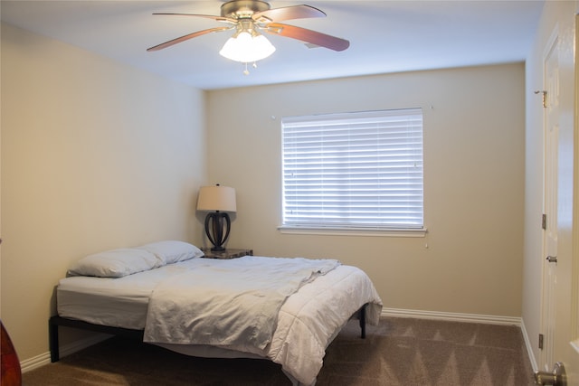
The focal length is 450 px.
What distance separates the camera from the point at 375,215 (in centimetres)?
469

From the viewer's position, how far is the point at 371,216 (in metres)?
4.71

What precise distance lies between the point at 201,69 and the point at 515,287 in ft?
12.0

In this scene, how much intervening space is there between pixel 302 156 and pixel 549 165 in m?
2.68

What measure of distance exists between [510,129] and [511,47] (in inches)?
33.1

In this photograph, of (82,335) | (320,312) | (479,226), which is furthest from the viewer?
(479,226)

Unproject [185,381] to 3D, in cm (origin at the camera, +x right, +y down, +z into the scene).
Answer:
(-71, 128, 304)

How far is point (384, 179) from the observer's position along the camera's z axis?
4.64m

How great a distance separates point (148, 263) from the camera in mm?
3689

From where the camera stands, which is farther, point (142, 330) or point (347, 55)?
point (347, 55)

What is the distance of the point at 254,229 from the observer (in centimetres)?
512

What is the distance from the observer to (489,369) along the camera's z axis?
10.5 feet

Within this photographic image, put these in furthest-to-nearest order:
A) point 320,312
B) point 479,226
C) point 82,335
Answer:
1. point 479,226
2. point 82,335
3. point 320,312

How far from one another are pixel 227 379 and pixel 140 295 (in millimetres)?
829

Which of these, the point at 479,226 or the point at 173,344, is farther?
the point at 479,226

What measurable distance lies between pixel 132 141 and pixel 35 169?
1.03 metres

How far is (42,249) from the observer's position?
3309 millimetres

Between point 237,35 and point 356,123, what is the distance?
2.32 meters

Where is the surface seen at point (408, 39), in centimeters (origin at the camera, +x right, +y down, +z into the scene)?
(94, -121, 352)

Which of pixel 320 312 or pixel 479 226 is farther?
pixel 479 226

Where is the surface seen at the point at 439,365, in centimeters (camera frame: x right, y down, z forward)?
(109, 126, 325)

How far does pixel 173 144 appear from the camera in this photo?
185 inches

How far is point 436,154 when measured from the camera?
4434mm
